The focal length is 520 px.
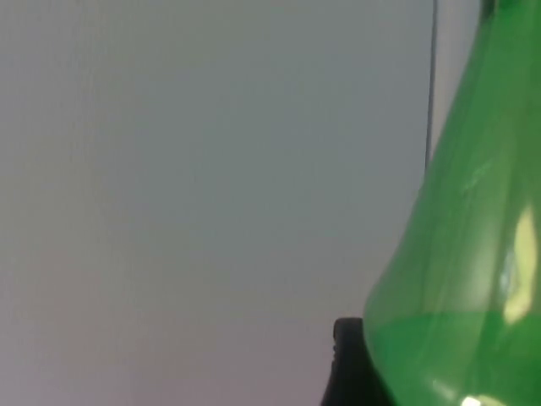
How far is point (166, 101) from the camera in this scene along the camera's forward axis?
221 mm

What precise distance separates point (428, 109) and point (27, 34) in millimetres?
187

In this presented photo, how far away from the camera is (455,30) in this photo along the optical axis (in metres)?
0.261

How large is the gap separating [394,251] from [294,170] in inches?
3.07

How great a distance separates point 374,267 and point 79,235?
15.5 centimetres

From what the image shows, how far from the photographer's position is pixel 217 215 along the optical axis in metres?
0.245

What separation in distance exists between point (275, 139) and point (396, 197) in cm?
7.8

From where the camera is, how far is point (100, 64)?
0.208m

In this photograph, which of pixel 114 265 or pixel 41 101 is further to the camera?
pixel 114 265

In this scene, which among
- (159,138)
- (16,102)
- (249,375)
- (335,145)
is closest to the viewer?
(16,102)

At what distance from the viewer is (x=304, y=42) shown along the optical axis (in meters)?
0.236

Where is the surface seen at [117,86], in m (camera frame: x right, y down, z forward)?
(-0.063, -0.051, 0.212)

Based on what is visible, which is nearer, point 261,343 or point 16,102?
point 16,102

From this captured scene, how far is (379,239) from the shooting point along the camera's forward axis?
0.283 m

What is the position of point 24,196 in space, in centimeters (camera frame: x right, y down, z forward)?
(-10.1, -0.6, 21.2)

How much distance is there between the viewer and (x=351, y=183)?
26.6 centimetres

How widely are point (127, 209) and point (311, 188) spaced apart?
8.9 cm

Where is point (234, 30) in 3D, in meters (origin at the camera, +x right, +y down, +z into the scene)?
(-0.017, -0.078, 0.223)

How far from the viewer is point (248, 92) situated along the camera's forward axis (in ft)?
0.764

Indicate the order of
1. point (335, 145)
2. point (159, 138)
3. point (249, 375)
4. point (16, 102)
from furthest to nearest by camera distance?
point (249, 375) → point (335, 145) → point (159, 138) → point (16, 102)

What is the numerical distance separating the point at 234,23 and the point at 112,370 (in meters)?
0.170

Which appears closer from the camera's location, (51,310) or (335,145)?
(51,310)

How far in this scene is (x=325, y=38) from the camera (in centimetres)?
23.9
